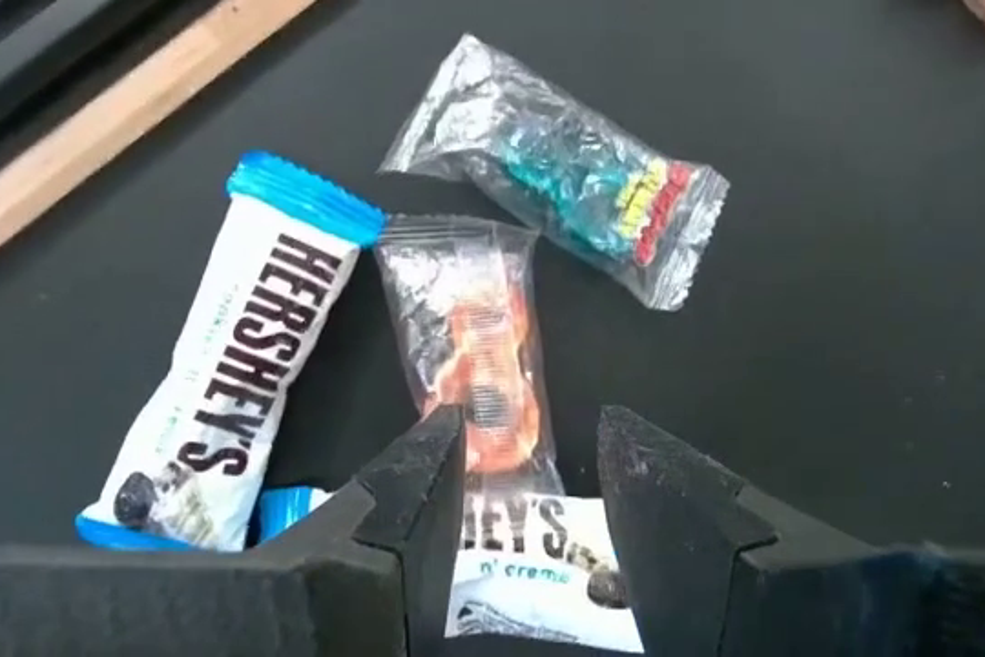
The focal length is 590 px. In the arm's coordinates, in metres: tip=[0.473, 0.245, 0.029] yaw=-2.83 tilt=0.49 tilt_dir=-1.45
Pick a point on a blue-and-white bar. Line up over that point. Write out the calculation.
Blue-and-white bar: pixel (243, 402)
Spot straight below the gripper: (518, 432)
Error right in the picture ≈ -0.059 m
Error up in the picture ≈ 0.006 m
Picture right, in the arm's axes = (cos(yaw), sin(yaw)) = (cos(-2.83), sin(-2.83)) = (-0.952, -0.307)
Picture up, in the arm's axes = (-sin(yaw), cos(yaw)) = (0.307, -0.952)
Move = error right × picture right + error up × picture up = -0.059 × (-0.952, -0.307) + 0.006 × (0.307, -0.952) = (0.058, 0.012) m
New position = tip + move = (0.473, 0.245) + (0.058, 0.012) = (0.531, 0.257) m
Distance to move = √(0.058² + 0.012²) = 0.059 m
Lined up to begin with (within 0.02 m)? 0.059 ≥ 0.02, so no
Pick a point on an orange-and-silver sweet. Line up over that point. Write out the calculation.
Orange-and-silver sweet: pixel (478, 356)
Spot straight below the gripper: (518, 432)
Error right in the picture ≈ -0.009 m
Error up in the picture ≈ 0.017 m
Picture right, in the arm's axes = (cos(yaw), sin(yaw)) = (cos(-2.83), sin(-2.83)) = (-0.952, -0.307)
Picture up, in the arm's axes = (-sin(yaw), cos(yaw)) = (0.307, -0.952)
Move = error right × picture right + error up × picture up = -0.009 × (-0.952, -0.307) + 0.017 × (0.307, -0.952) = (0.014, -0.013) m
New position = tip + move = (0.473, 0.245) + (0.014, -0.013) = (0.487, 0.232) m
Distance to move = √(0.014² + (-0.013)²) = 0.019 m
Lined up to begin with (within 0.02 m)? 0.019 < 0.02, so yes
